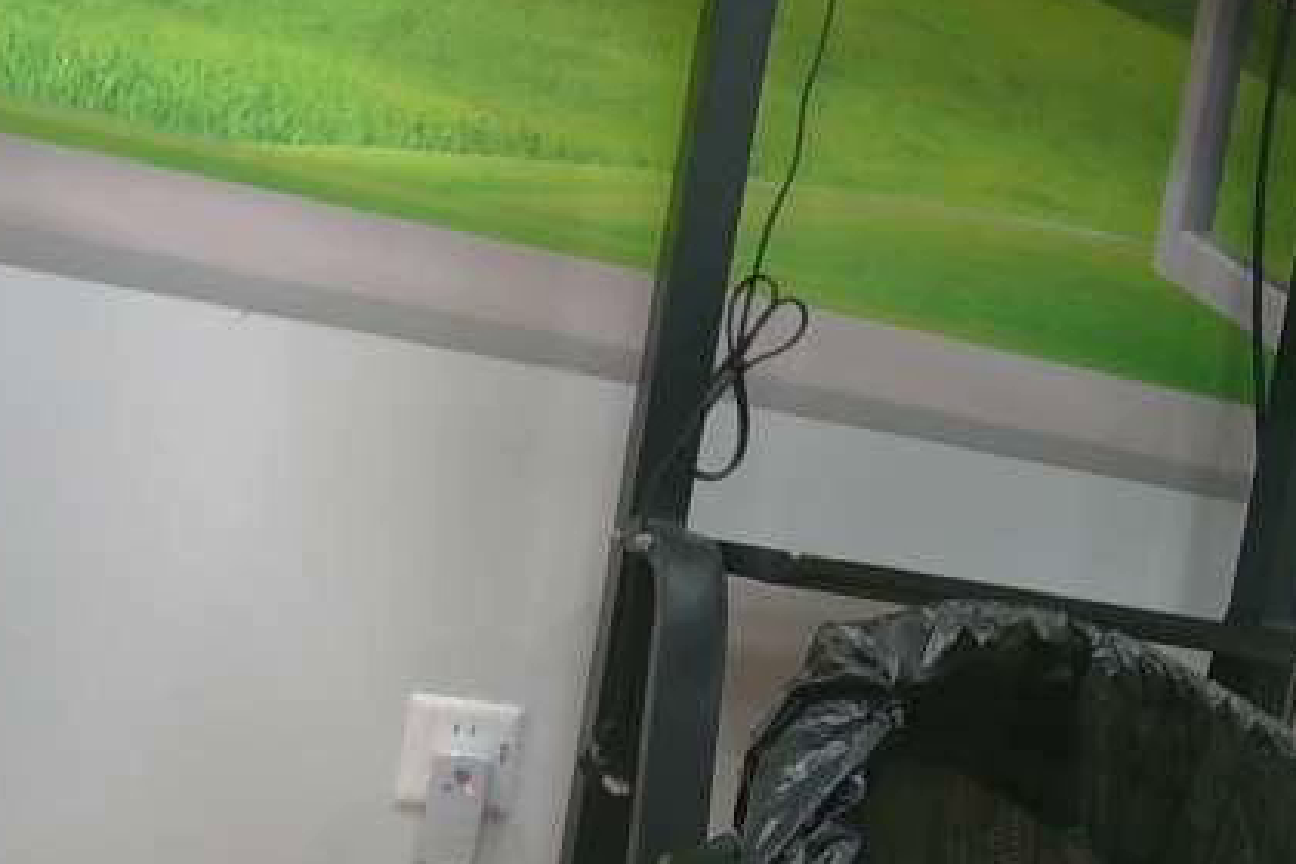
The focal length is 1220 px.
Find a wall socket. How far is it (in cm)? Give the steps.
Position in the image: (473, 729)
Endpoints: (402, 747), (516, 759)
Span in pixels = √((516 - 402)² + (759 - 747)²) = 115 px
True span ≈ 8.4 cm
Distance from the camera = focal length × true span / span in pixels = 1220 × 8.4 / 115 = 89.1 cm
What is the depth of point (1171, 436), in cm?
104.8
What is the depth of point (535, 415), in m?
0.904
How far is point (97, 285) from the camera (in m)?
0.819
